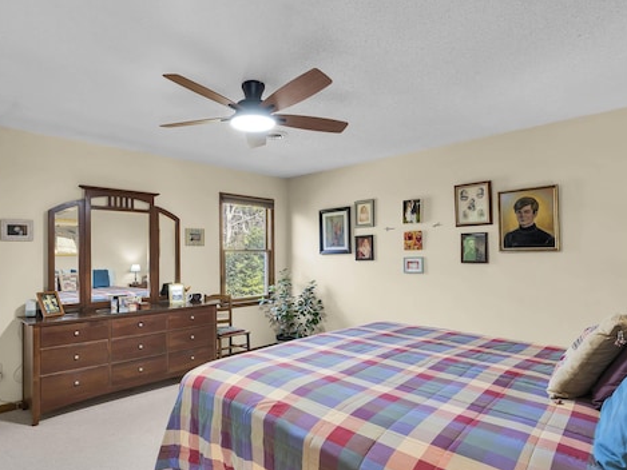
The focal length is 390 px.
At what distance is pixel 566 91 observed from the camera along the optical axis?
300 centimetres

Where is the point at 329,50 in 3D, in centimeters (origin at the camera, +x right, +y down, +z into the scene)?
(8, -104, 227)

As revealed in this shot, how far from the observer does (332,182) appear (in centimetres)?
535

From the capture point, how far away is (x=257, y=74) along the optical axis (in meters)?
2.47

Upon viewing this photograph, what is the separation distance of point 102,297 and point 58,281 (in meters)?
0.45

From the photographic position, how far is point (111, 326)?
342 cm

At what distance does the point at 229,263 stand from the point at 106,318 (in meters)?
1.98

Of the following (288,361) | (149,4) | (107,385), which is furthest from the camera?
(107,385)

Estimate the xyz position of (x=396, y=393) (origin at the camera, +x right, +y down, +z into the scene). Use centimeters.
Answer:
(37, 72, 177)

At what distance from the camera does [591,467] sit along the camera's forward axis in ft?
3.92

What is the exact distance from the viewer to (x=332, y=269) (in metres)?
5.31

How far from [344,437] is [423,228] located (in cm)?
339

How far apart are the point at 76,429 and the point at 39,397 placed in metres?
0.42

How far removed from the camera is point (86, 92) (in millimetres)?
2654

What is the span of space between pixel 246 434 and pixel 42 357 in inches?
92.5

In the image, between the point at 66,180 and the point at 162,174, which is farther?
the point at 162,174

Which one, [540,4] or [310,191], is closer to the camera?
[540,4]

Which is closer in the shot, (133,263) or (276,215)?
(133,263)

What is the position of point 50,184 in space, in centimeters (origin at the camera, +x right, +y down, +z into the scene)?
(-254, -48, 356)

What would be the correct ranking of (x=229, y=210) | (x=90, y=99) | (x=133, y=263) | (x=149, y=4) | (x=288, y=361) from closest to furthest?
(x=149, y=4)
(x=288, y=361)
(x=90, y=99)
(x=133, y=263)
(x=229, y=210)

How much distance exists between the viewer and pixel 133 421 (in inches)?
119

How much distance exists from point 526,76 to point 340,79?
47.7 inches

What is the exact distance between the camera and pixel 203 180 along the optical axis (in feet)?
15.9
